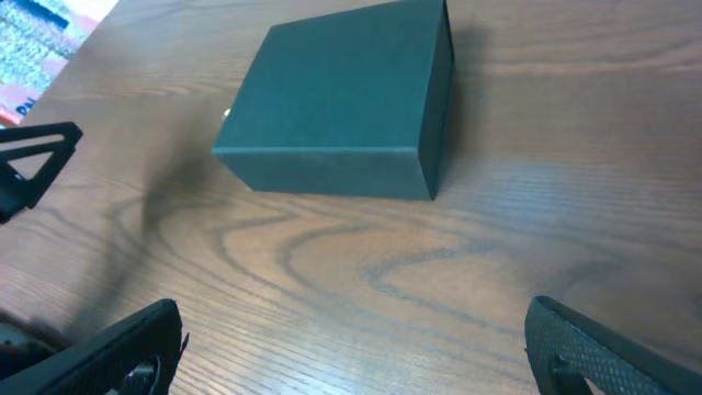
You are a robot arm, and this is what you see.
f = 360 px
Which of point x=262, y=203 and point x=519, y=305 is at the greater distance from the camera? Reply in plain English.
Point x=262, y=203 is deeper.
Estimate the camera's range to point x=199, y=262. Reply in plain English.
Around 39.5 cm.
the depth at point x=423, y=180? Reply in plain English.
The camera is 29.1 cm from point x=423, y=180.
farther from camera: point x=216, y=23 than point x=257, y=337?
Yes
